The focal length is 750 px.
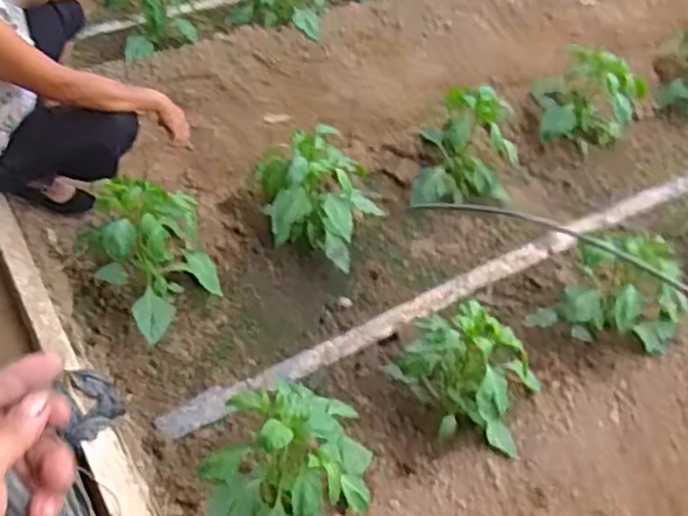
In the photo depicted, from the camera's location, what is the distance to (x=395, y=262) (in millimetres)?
2002

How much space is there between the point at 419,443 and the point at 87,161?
106.6 centimetres

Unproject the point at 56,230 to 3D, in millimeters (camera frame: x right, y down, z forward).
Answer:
(-736, -72, 1866)

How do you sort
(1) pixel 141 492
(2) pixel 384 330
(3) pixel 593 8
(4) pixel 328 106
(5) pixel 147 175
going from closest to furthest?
(1) pixel 141 492
(2) pixel 384 330
(5) pixel 147 175
(4) pixel 328 106
(3) pixel 593 8

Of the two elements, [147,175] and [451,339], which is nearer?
[451,339]

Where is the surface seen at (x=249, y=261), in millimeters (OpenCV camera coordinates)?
(-247, 9, 1954)

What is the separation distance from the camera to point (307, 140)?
5.889 feet

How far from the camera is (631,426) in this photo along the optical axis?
1.70 metres

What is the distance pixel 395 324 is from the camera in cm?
188.4

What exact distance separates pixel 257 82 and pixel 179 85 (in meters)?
0.25

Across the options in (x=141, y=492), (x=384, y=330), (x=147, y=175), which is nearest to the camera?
(x=141, y=492)

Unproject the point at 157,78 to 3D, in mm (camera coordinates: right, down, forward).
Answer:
(-574, -553, 2282)

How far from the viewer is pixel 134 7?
2.43 meters

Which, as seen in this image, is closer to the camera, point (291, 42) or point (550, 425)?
point (550, 425)

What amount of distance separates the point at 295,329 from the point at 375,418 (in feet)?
1.01

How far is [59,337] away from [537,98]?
5.035 ft

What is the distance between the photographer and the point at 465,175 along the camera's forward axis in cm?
207.7

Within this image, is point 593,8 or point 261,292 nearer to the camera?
point 261,292

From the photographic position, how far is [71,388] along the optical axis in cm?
146.5

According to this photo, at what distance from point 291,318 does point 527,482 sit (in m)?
0.66

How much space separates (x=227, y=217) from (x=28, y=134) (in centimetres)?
52.7

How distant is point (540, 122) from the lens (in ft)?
7.27

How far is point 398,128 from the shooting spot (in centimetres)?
228.5
